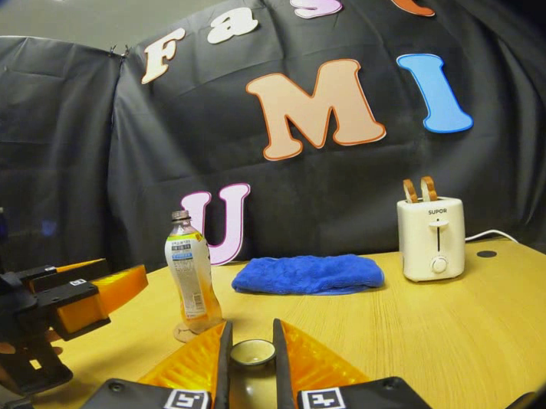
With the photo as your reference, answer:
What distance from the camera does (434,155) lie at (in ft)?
1.908

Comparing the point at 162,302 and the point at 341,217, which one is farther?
the point at 341,217

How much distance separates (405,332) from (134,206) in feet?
3.687

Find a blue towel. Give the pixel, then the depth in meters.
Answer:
(308,273), 0.496 meters

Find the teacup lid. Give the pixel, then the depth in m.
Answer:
(253, 377), 0.094 m

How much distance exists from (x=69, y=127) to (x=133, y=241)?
0.765 meters

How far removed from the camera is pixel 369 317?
314 millimetres

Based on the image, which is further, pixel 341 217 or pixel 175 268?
pixel 341 217

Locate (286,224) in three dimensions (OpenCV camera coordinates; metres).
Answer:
(0.043, 0.073, 0.773)

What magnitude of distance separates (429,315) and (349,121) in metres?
0.611

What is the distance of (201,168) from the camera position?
0.872 m

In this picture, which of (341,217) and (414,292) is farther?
(341,217)

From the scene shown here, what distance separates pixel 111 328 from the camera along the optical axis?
332mm

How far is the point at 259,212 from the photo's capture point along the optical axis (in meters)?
0.800

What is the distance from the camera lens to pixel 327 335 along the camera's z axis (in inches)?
11.27

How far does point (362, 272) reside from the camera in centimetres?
44.1

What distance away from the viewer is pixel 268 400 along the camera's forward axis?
79 mm

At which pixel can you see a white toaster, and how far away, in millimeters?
[431,237], 380 millimeters

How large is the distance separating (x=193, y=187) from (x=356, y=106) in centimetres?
65.6

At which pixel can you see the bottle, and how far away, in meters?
(192,270), 0.301 meters

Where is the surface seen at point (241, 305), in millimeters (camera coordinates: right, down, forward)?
(-59, 221, 433)
